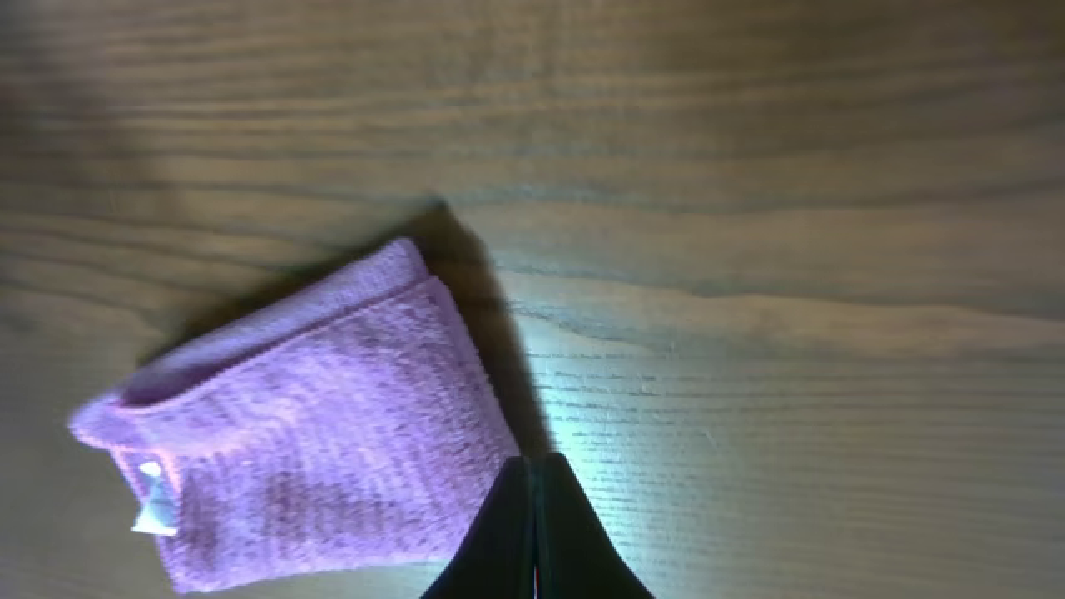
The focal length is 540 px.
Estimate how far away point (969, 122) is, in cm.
14.3
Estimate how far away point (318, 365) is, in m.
0.17
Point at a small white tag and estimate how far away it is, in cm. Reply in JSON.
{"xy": [157, 516], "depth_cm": 21.1}
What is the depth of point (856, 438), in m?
0.17
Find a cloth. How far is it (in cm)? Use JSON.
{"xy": [317, 423], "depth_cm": 18.3}
